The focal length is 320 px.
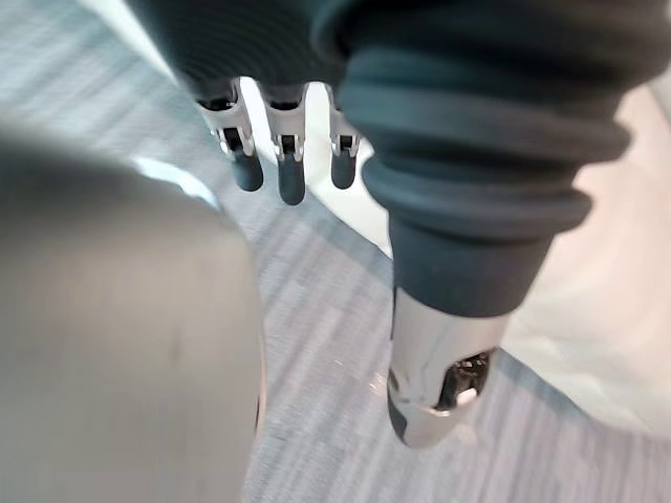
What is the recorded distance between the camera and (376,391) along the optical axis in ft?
2.36

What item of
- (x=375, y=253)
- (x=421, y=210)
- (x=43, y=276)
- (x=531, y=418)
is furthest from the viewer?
(x=531, y=418)

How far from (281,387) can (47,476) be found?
1.804 ft

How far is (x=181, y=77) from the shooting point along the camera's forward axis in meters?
0.08

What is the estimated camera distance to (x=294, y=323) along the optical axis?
647 millimetres

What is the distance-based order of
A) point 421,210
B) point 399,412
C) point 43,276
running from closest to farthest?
1. point 421,210
2. point 399,412
3. point 43,276

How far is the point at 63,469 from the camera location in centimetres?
10.4

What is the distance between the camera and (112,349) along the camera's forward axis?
0.429 ft

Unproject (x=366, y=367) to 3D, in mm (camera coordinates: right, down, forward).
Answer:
(51, 244, 714)

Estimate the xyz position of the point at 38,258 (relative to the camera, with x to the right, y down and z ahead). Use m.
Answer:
(-0.112, 0.000, 0.115)

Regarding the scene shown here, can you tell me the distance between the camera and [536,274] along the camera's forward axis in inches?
2.56

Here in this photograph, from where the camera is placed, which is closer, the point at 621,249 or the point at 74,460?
the point at 74,460

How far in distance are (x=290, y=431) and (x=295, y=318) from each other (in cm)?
21.8

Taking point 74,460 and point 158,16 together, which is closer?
point 158,16

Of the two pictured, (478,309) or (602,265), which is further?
(602,265)

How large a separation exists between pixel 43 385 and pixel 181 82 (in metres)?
0.11

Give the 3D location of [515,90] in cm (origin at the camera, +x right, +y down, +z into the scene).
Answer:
(2.6, -2.6, 4.8)

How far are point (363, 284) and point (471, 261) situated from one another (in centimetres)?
67.3

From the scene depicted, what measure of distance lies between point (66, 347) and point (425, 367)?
12.7 cm

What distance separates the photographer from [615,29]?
0.143ft

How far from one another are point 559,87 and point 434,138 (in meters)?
0.02

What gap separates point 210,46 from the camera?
6.7 centimetres

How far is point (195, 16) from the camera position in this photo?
0.06 m
